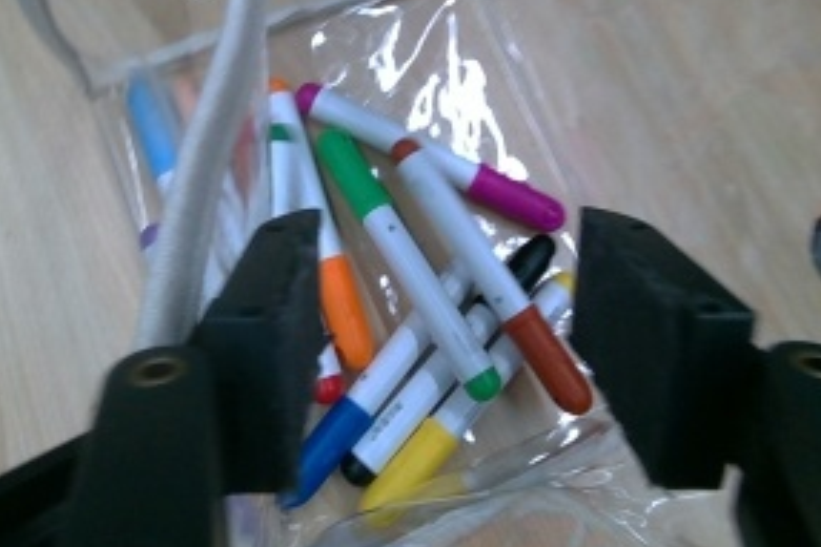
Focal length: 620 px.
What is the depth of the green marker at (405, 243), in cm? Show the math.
True span ≈ 13.3 cm
Edges: (334, 129), (497, 392)
Span in pixels = √((497 − 334)² + (392 − 129)²) = 309 px
Depth = focal length × true span ÷ span in pixels = 620 × 13.3 ÷ 309 = 26.7 cm
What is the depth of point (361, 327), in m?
0.260
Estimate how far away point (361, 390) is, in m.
0.250
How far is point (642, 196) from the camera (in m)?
0.308
